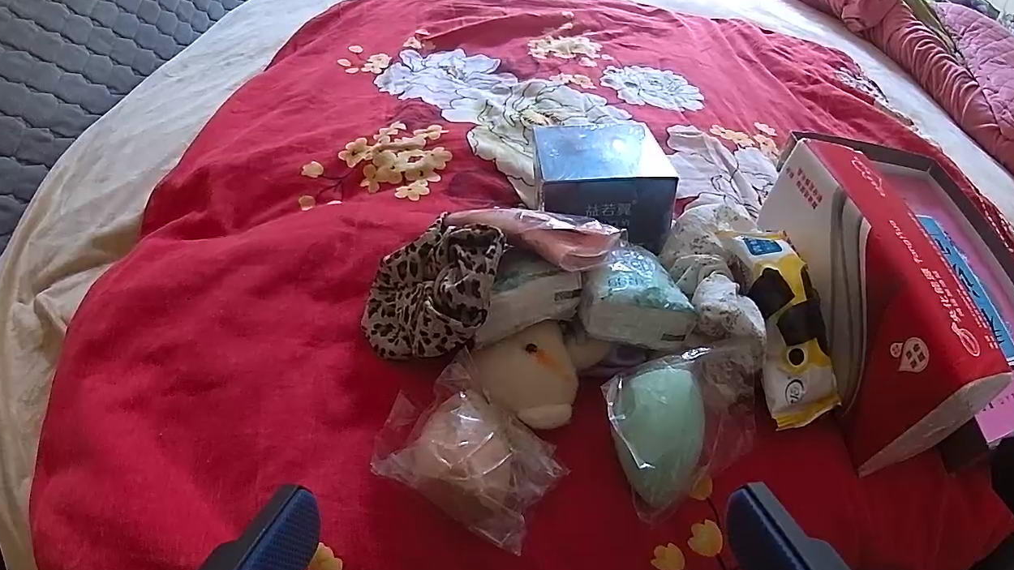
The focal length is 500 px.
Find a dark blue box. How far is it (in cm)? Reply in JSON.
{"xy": [611, 174], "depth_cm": 25.0}
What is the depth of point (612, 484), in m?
0.213
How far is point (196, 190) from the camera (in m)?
0.308
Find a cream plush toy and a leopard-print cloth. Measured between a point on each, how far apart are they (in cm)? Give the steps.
Cream plush toy: pixel (525, 372), depth: about 21.9 cm
Leopard-print cloth: pixel (431, 292), depth: about 21.6 cm
Difference in the image plane: about 5.4 cm
Depth difference = 21.9 - 21.6 = 0.3 cm
Total distance = sqrt(difference in the image plane^2 + depth difference^2) = sqrt(5.4^2 + 0.3^2) = 5.4 cm
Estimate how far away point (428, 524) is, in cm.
20.1
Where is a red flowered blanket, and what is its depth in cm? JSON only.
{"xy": [218, 372], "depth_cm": 22.8}
